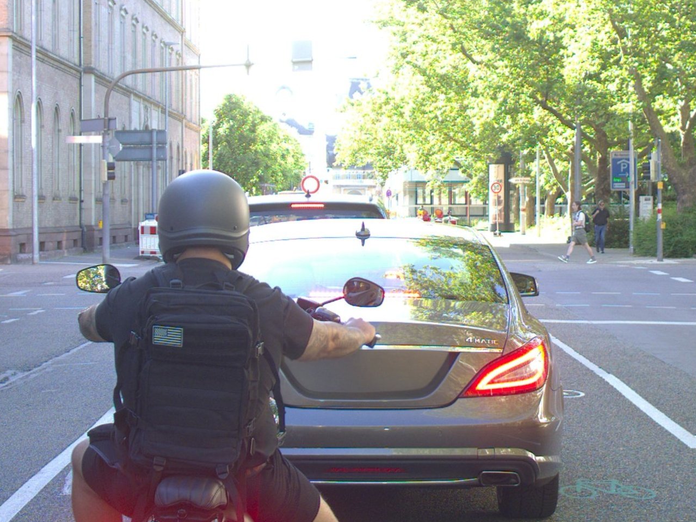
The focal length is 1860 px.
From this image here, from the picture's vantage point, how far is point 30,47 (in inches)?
1942

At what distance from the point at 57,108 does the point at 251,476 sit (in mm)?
49848

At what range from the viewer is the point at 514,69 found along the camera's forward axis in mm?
70883

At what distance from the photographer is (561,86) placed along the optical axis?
69.5 m

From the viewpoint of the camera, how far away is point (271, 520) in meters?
5.03

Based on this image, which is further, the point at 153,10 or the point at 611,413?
the point at 153,10

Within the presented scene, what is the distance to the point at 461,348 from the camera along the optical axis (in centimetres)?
800

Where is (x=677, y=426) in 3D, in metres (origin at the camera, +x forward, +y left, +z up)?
(12.93, -2.29, -1.14)

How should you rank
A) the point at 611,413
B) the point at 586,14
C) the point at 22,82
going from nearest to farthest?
the point at 611,413, the point at 22,82, the point at 586,14

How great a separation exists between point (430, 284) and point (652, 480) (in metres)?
2.32

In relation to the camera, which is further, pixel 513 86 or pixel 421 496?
pixel 513 86

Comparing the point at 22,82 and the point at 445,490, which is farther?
the point at 22,82

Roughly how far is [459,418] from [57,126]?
4696cm

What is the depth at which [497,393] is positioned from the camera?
310 inches

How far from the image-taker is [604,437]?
12269 mm

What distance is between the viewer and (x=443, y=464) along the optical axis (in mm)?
7820

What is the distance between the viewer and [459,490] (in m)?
7.99

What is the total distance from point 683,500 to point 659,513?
1.37ft

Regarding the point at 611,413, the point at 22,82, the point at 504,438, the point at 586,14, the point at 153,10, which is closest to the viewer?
the point at 504,438

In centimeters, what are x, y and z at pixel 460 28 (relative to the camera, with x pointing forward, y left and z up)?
(7447, -450, 927)

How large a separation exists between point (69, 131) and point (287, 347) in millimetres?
50964

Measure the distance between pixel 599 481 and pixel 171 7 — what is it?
230 feet

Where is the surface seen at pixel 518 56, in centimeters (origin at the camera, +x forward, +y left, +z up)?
(7227, -664, 788)
